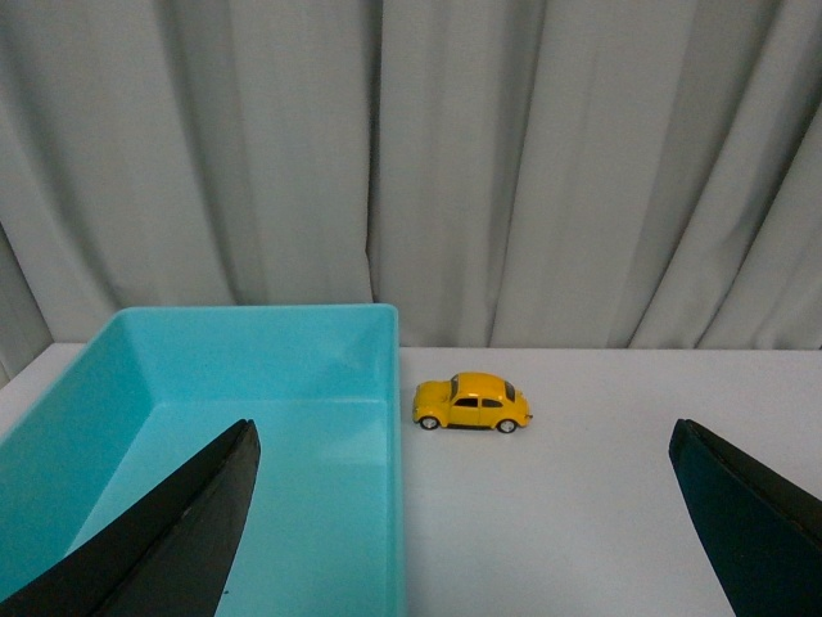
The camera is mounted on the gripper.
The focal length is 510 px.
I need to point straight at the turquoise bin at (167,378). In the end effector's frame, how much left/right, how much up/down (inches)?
left: 9.2 inches, down: 8.5 inches
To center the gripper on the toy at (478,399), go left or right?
right
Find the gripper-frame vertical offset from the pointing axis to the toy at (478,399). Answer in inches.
down: 8.4 inches
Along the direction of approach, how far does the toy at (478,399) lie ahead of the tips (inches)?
10.7 inches
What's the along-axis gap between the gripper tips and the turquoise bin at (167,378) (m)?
0.303 metres
